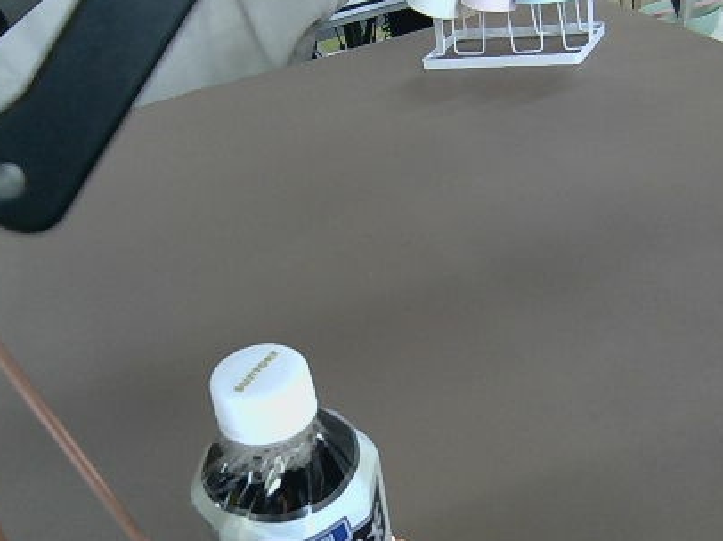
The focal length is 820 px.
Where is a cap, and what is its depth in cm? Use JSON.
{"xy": [264, 397], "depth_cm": 24.0}
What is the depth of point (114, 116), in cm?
12.3
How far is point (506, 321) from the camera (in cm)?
62.6
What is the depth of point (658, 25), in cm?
114.3
